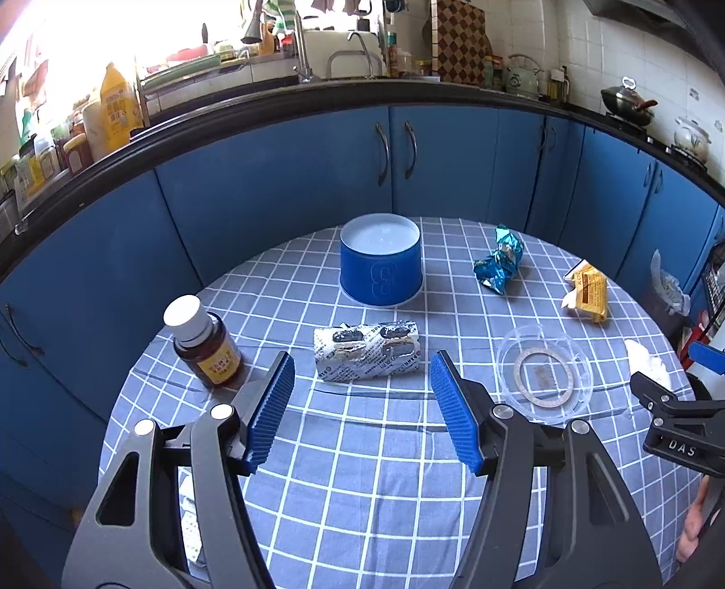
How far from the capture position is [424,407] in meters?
0.177

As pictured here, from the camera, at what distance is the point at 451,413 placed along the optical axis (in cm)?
8.7

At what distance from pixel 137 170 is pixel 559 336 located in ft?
1.620

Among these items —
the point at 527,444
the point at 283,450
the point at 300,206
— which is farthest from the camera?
the point at 300,206

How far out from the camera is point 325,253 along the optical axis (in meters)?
0.316

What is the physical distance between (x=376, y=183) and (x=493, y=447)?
475mm

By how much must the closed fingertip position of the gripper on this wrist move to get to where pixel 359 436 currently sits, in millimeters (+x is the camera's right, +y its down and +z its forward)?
(-1, 58, 34)

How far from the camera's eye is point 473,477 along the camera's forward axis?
0.135 meters

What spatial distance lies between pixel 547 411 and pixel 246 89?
981 mm

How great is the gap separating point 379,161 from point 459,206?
29.5 centimetres

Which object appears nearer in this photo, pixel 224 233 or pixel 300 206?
pixel 224 233

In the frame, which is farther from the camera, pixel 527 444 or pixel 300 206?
pixel 300 206

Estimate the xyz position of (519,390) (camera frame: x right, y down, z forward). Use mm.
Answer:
(117, 73, 175)

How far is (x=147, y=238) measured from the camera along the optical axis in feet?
0.956

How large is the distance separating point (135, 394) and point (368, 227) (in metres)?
0.273

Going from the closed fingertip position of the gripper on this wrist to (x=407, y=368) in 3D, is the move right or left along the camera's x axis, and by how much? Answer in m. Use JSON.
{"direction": "right", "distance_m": 0.033}

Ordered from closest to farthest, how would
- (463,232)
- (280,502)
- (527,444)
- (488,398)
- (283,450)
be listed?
(527,444)
(488,398)
(280,502)
(283,450)
(463,232)

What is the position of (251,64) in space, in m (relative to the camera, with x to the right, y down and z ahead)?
(-0.333, -0.692, 0.591)

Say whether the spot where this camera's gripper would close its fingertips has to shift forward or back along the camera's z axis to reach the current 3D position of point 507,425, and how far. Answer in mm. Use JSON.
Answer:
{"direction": "back", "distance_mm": 64}

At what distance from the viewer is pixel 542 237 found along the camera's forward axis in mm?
1208

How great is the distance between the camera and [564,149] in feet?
2.950

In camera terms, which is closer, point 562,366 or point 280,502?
point 280,502

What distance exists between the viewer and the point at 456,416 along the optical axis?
0.083 meters

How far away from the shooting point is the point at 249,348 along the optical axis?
0.221 meters

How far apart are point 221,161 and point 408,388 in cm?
34.3

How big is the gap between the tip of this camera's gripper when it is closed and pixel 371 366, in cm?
6.5

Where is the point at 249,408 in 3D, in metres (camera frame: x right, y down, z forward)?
(-0.035, 0.036, 0.077)
